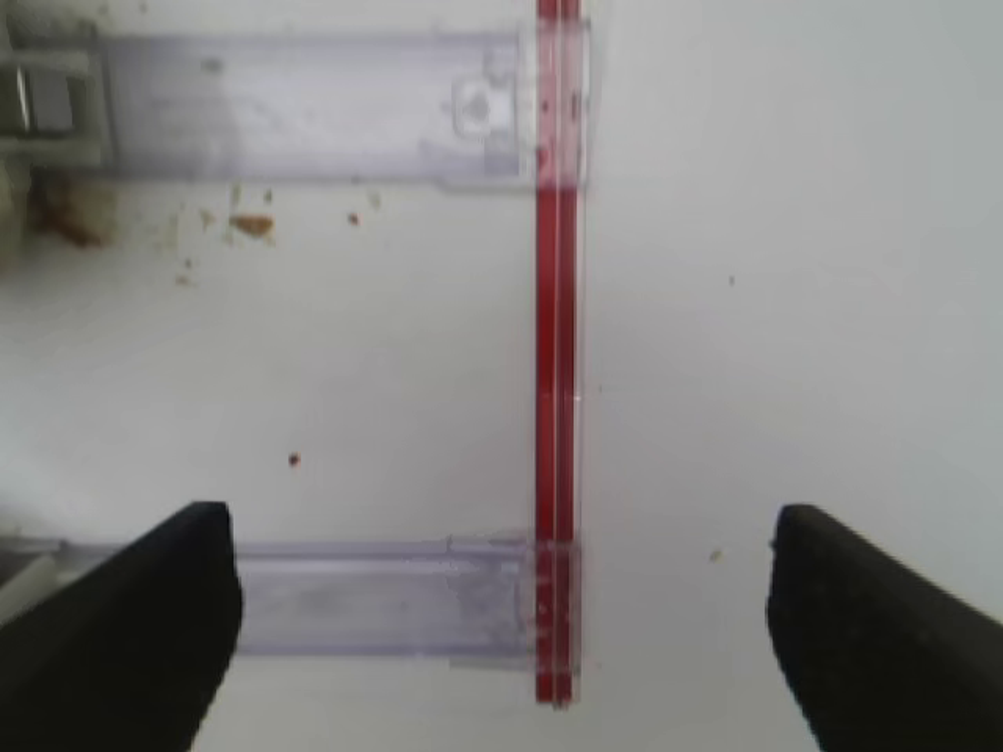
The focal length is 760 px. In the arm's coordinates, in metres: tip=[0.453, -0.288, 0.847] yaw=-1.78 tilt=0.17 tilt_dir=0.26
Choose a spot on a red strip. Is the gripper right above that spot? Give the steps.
Red strip: pixel (557, 312)
Spot straight below the gripper: (527, 405)
Gap right in the image: about 0.007 m
Gap up in the image: about 0.025 m
Image right, in the arm's axes = (cos(yaw), sin(yaw)) = (cos(-1.78), sin(-1.78)) = (-0.208, -0.978)
Image up, in the arm's axes = (-sin(yaw), cos(yaw)) = (0.978, -0.208)
Move = gap right * image right + gap up * image up = 0.007 * (-0.208, -0.978) + 0.025 * (0.978, -0.208) = (0.023, -0.012) m
Goal = tip + move = (0.453, -0.288) + (0.023, -0.012) = (0.476, -0.300) m
Distance to move = sqrt(0.023^2 + (-0.012)^2) = 0.026 m
Lined up (within 0.02 m)? 0.026 >= 0.02, so no
